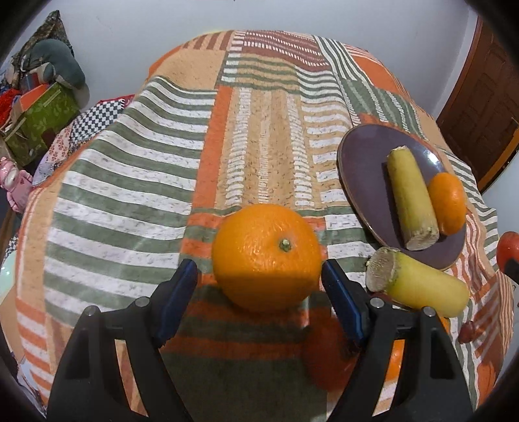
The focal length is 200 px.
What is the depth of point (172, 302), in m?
0.073
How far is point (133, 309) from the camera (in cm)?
6.2
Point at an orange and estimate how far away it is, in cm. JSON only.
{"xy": [265, 255], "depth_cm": 9.4}
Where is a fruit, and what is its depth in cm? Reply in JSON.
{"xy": [418, 226], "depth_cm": 12.7}
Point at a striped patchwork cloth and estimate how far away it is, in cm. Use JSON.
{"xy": [236, 119], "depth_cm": 21.4}
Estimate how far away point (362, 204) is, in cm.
15.3
